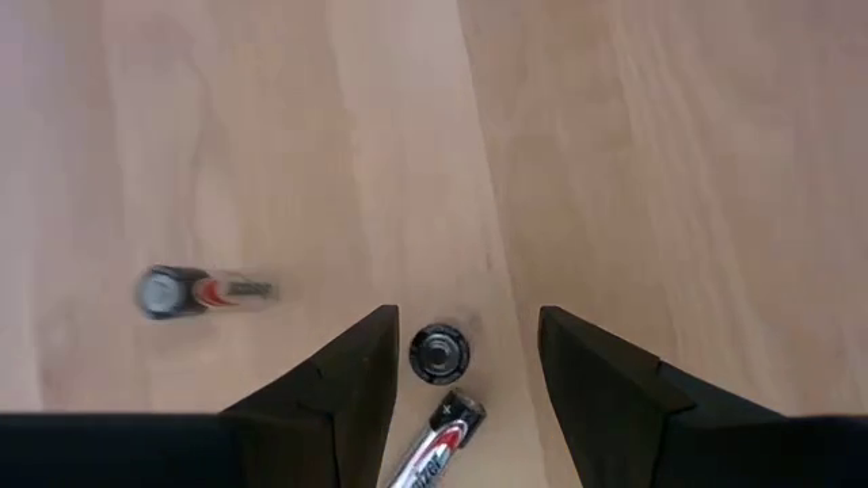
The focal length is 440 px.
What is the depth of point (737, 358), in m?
0.14
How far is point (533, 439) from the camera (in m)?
0.14
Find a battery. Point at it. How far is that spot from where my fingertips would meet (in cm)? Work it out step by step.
Where the fingertips would meet: pixel (478, 325), depth ≈ 11.0 cm
Battery: pixel (456, 419), depth ≈ 13.7 cm
Ahead = object depth - fingertip depth = 13.7 - 11.0 = 2.7 cm
Right of the fingertips ≈ -0.4 cm
Down from the fingertips ≈ 3.4 cm
Straight-line distance = √(ahead² + right² + down²) = √(2.7² + (-0.4)² + 3.4²) = 4.4 cm
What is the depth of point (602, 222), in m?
0.14
